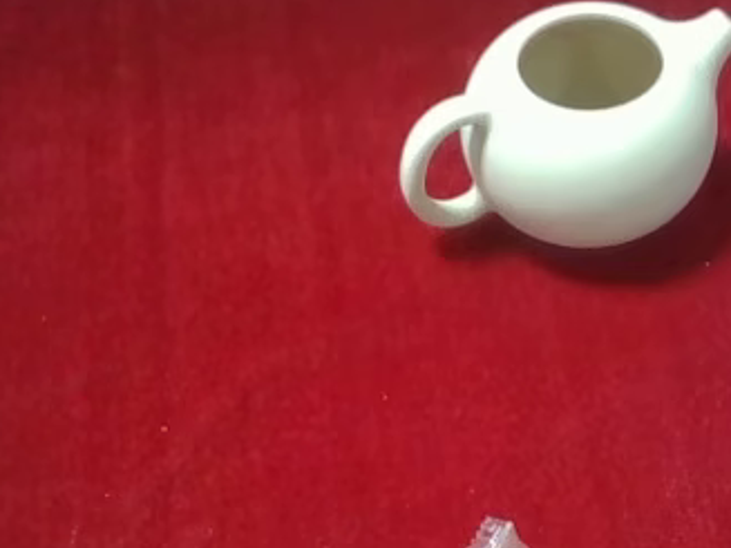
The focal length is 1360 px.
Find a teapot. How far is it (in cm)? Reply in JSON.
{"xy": [582, 115], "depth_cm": 43.7}
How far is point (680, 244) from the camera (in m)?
0.484
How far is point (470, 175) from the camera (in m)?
0.505
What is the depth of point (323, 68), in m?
0.542
